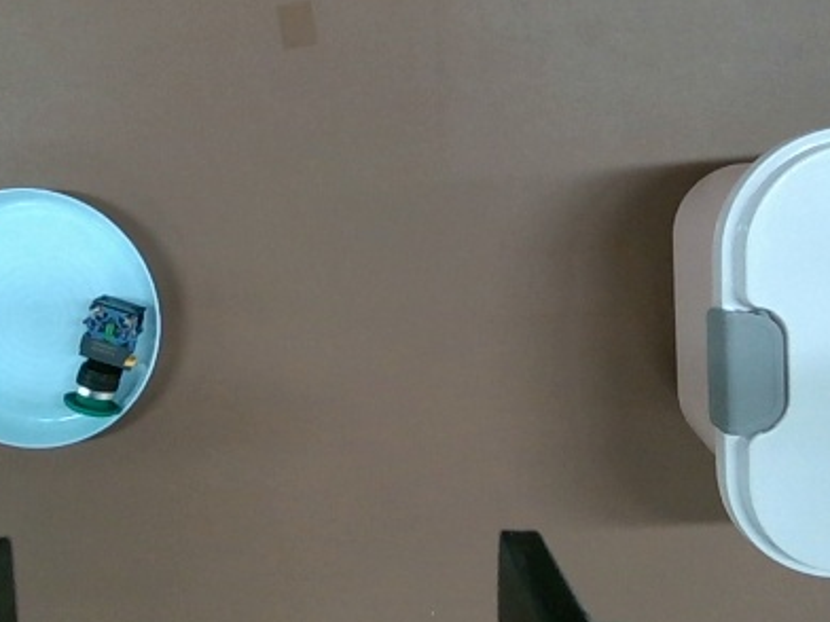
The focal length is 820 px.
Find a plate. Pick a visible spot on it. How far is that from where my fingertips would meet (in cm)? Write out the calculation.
Where the fingertips would meet: at (262, 549), depth ≈ 16.4 cm
Plate: at (3, 278), depth ≈ 58.6 cm
Forward = object depth - fingertip depth = 58.6 - 16.4 = 42.2 cm
Right of the fingertips ≈ -21.2 cm
Down from the fingertips ≈ -3.5 cm
Straight-line distance = √(forward² + right² + down²) = √(42.2² + (-21.2)² + (-3.5)²) = 47.4 cm
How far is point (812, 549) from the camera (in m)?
0.431
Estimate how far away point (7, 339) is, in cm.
59.1
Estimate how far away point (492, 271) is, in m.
0.572
